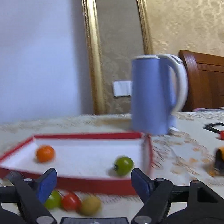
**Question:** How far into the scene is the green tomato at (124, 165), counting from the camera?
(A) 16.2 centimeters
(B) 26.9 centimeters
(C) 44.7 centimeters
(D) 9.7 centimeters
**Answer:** B

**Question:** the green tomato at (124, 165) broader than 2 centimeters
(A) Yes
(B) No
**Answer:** A

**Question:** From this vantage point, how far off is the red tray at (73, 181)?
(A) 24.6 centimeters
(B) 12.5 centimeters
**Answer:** A

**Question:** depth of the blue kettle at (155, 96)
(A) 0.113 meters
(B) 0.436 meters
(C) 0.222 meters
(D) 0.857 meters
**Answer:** B

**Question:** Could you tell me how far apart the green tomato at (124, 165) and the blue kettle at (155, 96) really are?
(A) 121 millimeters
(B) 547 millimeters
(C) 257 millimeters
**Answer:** C

